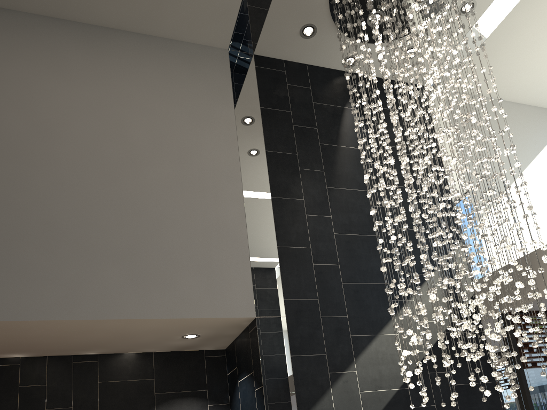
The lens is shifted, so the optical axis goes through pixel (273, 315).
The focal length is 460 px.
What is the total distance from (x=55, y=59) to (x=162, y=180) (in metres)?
1.57

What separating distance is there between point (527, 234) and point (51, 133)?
5.51 metres

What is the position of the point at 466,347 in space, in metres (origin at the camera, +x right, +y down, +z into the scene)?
(1.30, 0.21, 3.10)

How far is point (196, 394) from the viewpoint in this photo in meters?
5.19

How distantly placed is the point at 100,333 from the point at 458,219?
10.4ft

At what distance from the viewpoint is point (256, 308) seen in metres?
4.32

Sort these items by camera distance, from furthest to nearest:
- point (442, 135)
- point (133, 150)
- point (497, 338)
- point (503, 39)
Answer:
point (503, 39) → point (133, 150) → point (442, 135) → point (497, 338)

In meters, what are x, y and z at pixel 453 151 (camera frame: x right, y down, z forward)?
(1.56, -1.42, 3.99)

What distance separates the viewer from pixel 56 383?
15.7ft

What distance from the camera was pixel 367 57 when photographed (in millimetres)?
5490

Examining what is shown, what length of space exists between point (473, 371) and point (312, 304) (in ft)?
6.30

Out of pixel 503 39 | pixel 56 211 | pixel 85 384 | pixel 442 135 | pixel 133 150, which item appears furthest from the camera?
pixel 503 39

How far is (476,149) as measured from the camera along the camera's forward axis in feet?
11.3

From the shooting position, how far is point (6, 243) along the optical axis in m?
3.79

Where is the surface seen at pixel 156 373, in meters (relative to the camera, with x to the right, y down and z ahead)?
(-1.30, 0.65, 5.12)

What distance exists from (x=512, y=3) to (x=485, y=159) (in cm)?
257

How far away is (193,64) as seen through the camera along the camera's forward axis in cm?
494

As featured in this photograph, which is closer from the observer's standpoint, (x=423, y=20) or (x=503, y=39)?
(x=423, y=20)

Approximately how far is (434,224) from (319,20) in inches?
102

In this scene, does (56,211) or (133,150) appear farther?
(133,150)

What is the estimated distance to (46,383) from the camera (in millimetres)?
4744

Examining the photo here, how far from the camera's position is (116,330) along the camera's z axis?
4.21m

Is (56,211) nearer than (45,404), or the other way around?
(56,211)
